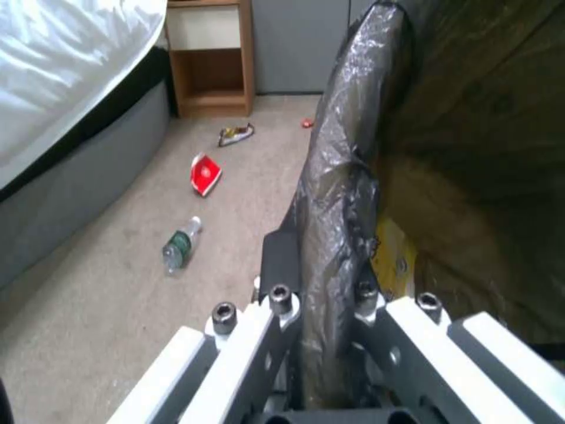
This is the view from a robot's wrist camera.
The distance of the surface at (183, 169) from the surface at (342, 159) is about 1.1 m.
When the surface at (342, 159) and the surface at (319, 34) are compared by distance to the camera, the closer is the surface at (342, 159).
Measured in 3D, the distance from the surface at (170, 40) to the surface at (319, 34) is 0.8 m.
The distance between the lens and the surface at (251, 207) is 1.0 m.
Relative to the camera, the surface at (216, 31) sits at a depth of 1.4 m.
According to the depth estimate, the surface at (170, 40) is 1.4 m from the camera.
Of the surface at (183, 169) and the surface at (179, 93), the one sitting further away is the surface at (179, 93).
